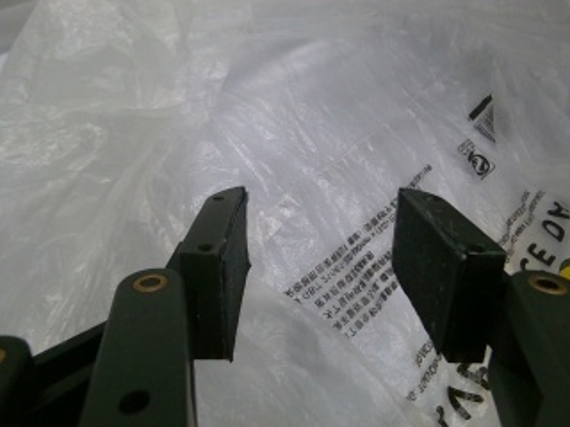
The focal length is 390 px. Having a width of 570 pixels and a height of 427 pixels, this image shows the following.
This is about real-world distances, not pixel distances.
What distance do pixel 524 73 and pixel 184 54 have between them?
0.23m

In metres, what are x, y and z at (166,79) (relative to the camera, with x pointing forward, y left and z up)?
(0.159, 0.049, 0.055)

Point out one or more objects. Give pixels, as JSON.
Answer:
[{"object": "printed film", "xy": [333, 267]}]

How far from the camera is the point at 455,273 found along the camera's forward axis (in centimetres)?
7.3

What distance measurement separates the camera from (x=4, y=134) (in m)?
0.13

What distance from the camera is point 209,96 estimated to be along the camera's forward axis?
16.3 centimetres

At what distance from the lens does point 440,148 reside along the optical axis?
0.20 m

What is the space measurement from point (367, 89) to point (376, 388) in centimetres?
14.3

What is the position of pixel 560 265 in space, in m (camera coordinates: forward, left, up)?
(0.197, -0.141, -0.027)

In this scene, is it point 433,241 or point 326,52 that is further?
point 326,52

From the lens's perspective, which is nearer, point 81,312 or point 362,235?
point 81,312

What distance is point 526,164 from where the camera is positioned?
0.22 metres

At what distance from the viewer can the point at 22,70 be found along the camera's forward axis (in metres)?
0.14

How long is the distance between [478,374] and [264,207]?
109 millimetres

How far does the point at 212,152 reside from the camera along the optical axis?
15.3 cm

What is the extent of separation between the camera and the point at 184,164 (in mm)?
147

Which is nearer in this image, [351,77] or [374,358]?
[374,358]
